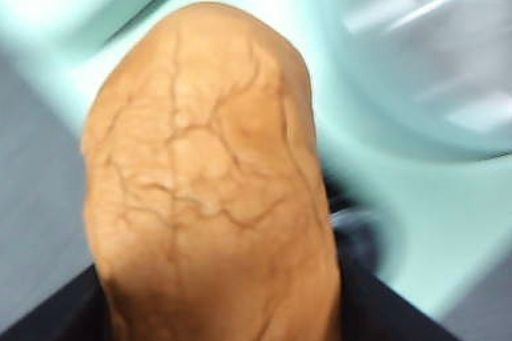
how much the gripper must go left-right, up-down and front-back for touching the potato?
0.003 m to the left, then 0.018 m up, then 0.010 m back.
